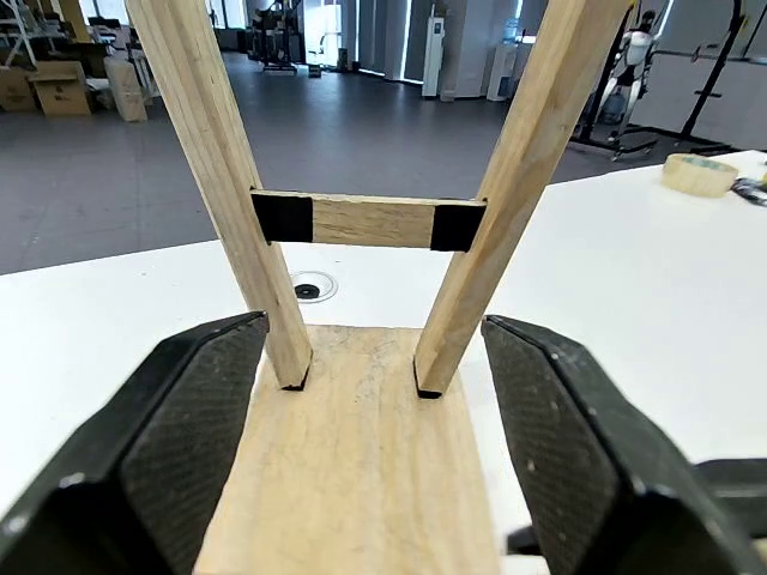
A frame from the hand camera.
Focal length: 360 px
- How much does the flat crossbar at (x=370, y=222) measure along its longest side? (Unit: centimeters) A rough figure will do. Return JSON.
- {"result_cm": 10}
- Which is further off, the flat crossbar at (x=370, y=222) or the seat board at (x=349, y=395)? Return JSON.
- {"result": "seat board"}
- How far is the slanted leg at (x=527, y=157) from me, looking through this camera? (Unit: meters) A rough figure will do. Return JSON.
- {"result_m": 0.13}
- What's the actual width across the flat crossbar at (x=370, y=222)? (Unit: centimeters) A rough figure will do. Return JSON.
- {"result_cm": 2}
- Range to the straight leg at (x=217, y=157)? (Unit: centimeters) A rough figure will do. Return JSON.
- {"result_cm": 14}
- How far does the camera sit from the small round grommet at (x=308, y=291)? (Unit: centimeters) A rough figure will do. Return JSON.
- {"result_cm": 36}
